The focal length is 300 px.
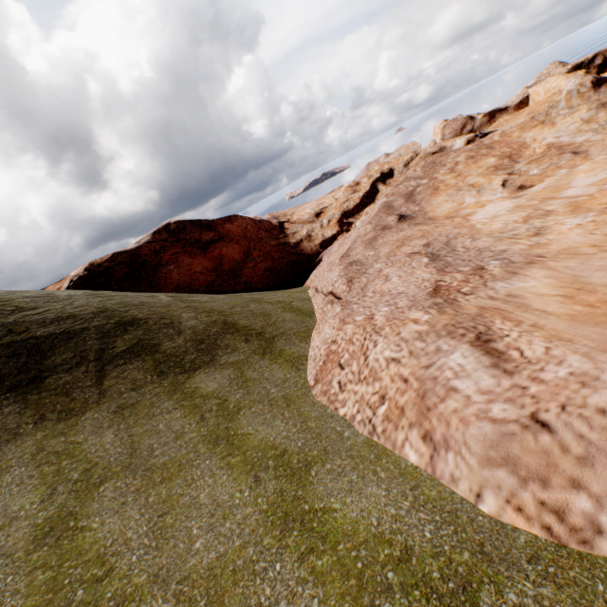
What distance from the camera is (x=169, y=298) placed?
56.1ft

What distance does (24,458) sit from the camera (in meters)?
7.29

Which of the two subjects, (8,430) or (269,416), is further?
(8,430)

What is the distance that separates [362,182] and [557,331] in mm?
42204

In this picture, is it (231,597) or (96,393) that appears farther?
(96,393)

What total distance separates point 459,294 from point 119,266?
73.0 feet

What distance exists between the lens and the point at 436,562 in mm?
3461

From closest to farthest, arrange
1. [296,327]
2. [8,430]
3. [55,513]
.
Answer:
[55,513] < [8,430] < [296,327]

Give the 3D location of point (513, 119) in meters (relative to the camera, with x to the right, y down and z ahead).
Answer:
(28.55, -25.07, 41.25)

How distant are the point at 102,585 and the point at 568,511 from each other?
6170 mm

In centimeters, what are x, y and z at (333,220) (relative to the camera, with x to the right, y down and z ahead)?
(352, -978, 3578)

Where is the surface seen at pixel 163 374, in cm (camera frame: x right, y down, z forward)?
(-465, 235, 1009)

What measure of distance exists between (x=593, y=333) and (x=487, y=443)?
10.0 feet

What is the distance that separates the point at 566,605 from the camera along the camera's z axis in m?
2.90

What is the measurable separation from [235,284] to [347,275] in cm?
1514

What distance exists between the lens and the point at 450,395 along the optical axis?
514cm

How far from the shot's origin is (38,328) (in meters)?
11.5

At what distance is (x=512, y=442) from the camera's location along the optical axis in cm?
418

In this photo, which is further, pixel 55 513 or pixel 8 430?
pixel 8 430

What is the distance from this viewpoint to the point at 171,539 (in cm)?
481

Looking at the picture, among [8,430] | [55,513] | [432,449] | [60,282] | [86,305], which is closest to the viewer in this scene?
[432,449]

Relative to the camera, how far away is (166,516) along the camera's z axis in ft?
17.4

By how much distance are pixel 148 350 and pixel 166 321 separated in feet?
6.91
